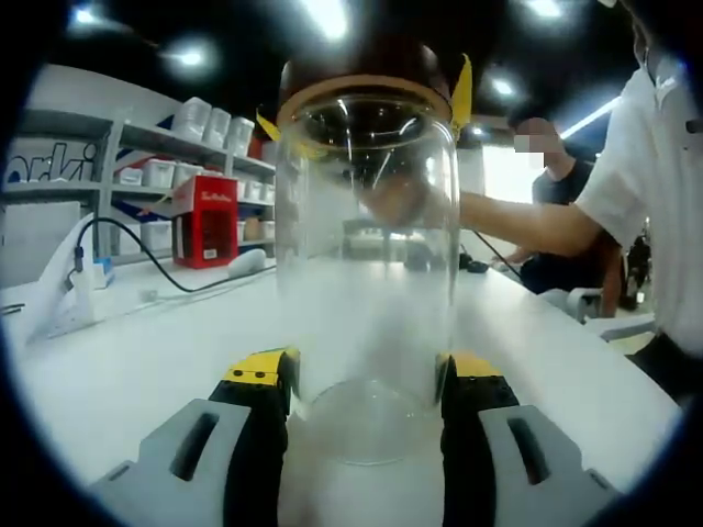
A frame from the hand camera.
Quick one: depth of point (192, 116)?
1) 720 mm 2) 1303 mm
2) 1303 mm
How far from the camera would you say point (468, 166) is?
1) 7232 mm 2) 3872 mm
2) 3872 mm
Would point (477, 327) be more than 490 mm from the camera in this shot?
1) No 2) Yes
1) No
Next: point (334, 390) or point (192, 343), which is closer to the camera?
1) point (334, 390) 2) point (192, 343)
1) point (334, 390)
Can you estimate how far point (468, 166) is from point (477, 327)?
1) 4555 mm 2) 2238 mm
1) 4555 mm
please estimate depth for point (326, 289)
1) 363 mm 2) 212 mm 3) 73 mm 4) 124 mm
3) 73 mm
